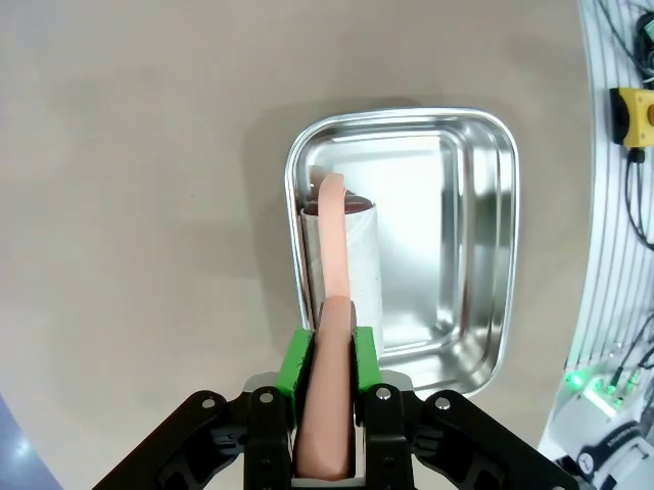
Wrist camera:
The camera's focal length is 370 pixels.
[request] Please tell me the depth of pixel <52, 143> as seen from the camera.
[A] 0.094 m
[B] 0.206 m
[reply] [B]
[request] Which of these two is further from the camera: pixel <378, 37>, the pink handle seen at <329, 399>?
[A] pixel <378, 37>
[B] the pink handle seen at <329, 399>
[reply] [A]
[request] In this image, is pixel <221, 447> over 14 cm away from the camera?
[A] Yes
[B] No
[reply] [B]
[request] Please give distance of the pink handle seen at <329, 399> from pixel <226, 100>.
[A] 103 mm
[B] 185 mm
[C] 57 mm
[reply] [B]
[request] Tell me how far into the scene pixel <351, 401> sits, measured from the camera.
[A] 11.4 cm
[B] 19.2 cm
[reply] [A]
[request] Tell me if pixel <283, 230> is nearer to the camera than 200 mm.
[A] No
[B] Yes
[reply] [A]
